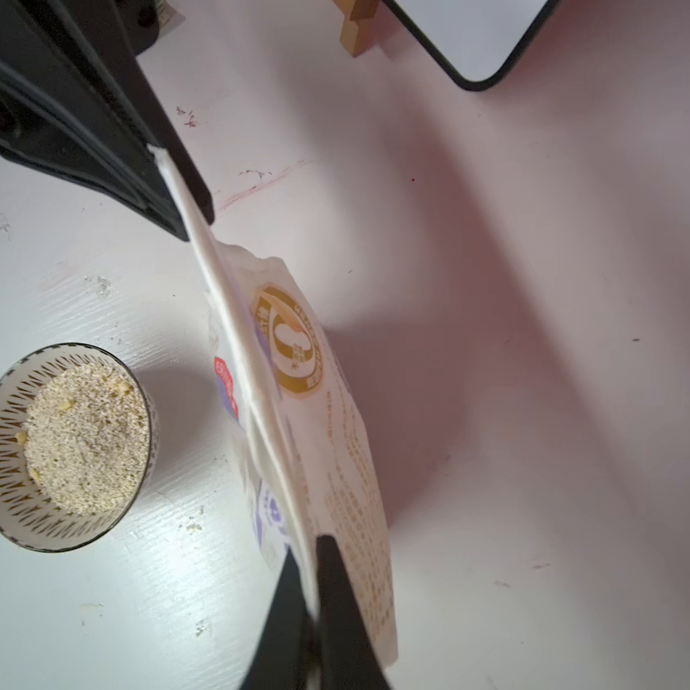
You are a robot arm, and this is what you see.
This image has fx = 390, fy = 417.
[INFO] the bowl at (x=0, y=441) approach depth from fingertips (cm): 13
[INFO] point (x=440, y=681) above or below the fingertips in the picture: below
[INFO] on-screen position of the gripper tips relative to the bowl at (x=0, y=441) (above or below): below
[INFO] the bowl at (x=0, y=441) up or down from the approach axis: down
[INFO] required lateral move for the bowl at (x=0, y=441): left
